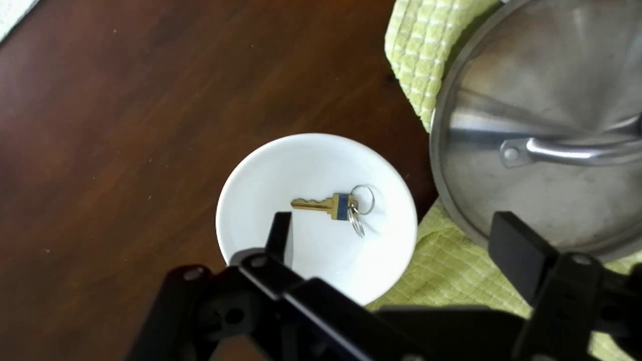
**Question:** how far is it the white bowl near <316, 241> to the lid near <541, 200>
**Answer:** Just about 15.8 cm.

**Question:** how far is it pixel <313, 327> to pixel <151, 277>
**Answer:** Just about 26.3 cm.

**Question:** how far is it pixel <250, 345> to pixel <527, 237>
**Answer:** Just about 26.4 cm.

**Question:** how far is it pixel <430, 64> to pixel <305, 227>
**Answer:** Just about 14.2 cm.

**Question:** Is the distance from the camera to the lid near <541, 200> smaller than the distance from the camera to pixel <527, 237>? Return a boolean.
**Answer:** False

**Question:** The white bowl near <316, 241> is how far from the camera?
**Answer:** The white bowl near <316, 241> sits about 27.9 cm away.

